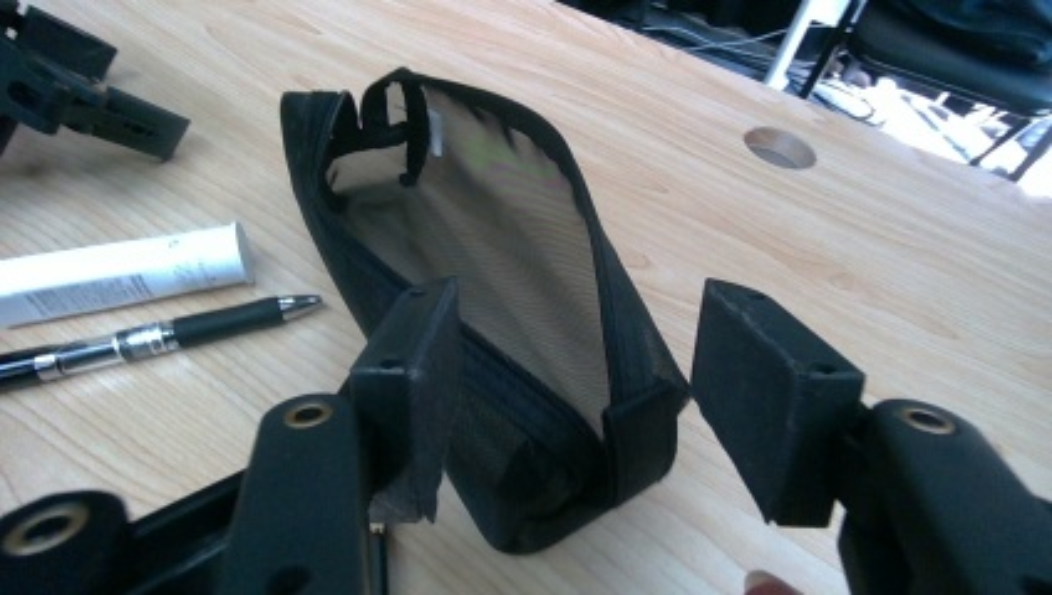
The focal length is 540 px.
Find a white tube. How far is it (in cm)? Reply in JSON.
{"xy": [85, 278], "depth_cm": 20.2}
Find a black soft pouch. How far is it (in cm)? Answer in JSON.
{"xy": [440, 189], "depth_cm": 28.6}
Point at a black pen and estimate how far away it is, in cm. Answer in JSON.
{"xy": [31, 365], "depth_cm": 18.9}
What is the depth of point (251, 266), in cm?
23.3
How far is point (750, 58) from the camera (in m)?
1.88
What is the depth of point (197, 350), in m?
0.21
